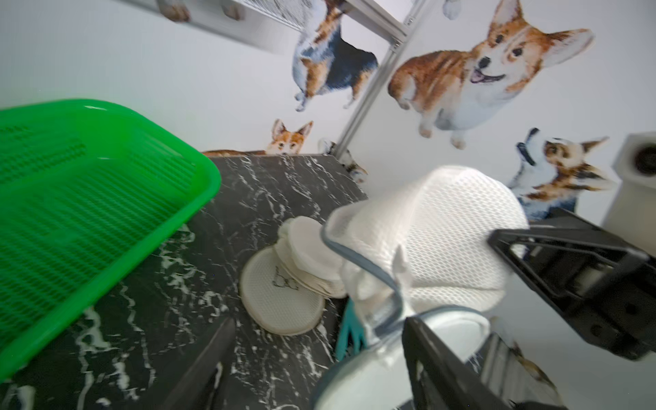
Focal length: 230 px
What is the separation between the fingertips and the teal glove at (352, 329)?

Distance is 37.4 cm.

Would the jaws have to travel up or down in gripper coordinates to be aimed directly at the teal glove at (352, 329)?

Shift down.

